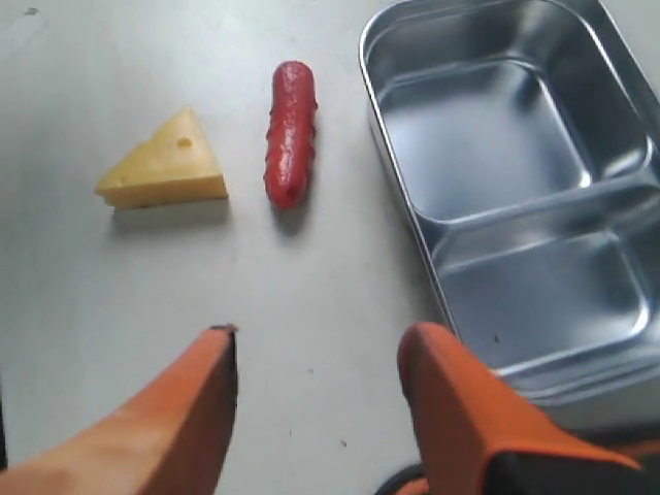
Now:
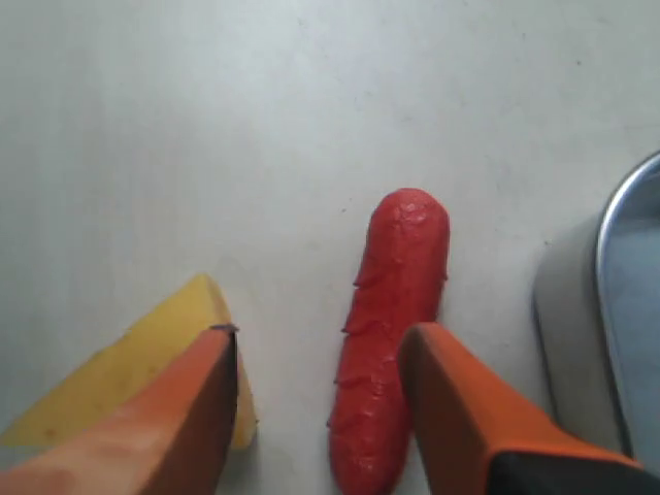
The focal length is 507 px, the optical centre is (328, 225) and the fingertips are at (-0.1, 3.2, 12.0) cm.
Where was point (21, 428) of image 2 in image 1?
[106, 180]
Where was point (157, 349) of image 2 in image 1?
[173, 146]
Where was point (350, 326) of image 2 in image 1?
[269, 134]
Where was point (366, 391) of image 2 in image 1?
[279, 152]
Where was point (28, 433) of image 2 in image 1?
[109, 180]
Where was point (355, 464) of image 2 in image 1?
[276, 182]
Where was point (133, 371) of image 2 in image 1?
[163, 156]
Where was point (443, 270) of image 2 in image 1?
[314, 99]
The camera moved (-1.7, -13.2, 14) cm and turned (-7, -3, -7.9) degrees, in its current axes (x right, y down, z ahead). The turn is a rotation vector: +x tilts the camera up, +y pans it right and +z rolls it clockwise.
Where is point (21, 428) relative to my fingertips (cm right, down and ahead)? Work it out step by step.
Match in image 1: (106, 180)
Lens distortion: small
With the camera's turn undone = (106, 180) rotated by (7, 3, 7.9) degrees = (145, 90)
Parallax in y = 90 - 428 = -338 px
Pixels from centre = 90 - 225 = -135 px
Depth = (focal length × move down - pixels from centre × move ahead) / parallax = (507 × (-13.2) - (-135) × 14) / (-338) = (-6692.4 - (-1890)) / (-338) = -4802.4 / (-338) = 14.2 cm
Right of the camera = (x - centre x) × depth / focal length = (21 - 328) × 14.2 / 507 = -8.6 cm
Down from the camera = (y - centre y) × depth / focal length = (428 - 225) × 14.2 / 507 = 5.7 cm
From the fingertips = (right, down, depth) - fingertips = (-8.6, 5.7, 14.2) - (-0.1, 3.2, 12.0) = (-8.5, 2.5, 2.2) cm
Between the fingers? no
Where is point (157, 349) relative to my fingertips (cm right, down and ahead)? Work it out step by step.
Match in image 1: (173, 146)
Lens distortion: small
With the camera's turn undone = (173, 146) rotated by (7, 3, 7.9) degrees = (214, 63)
Parallax in y = 63 - 349 = -286 px
Pixels from centre = 63 - 225 = -162 px
Depth = (focal length × move down - pixels from centre × move ahead) / parallax = (507 × (-13.2) - (-162) × 14) / (-286) = (-6692.4 - (-2268)) / (-286) = -4424.4 / (-286) = 15.5 cm
Right of the camera = (x - centre x) × depth / focal length = (157 - 328) × 15.5 / 507 = -5.2 cm
Down from the camera = (y - centre y) × depth / focal length = (349 - 225) × 15.5 / 507 = 3.8 cm
From the fingertips = (right, down, depth) - fingertips = (-5.2, 3.8, 15.5) - (-0.1, 3.2, 12.0) = (-5.1, 0.6, 3.5) cm
Between the fingers? no
